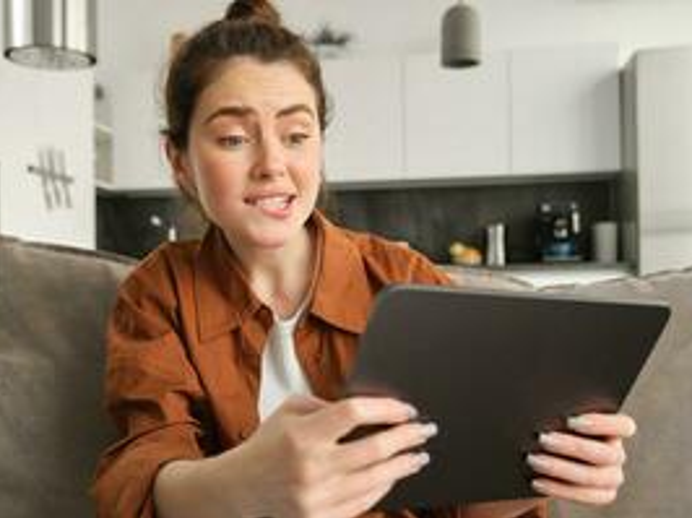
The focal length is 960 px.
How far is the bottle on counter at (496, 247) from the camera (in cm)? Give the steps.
Edges: (495, 222), (495, 267)
Real size: about 22.3 cm
Size in the image = 267 - 222 = 45 px
Distance = focal length * real size / size in the image = 960 * 22.3 / 45 = 475.7 cm
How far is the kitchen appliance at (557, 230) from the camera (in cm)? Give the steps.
Edges: (560, 200), (560, 261)
Real size: about 30.1 cm
Size in the image = 261 - 200 = 61 px
Distance = focal length * real size / size in the image = 960 * 30.1 / 61 = 473.7 cm
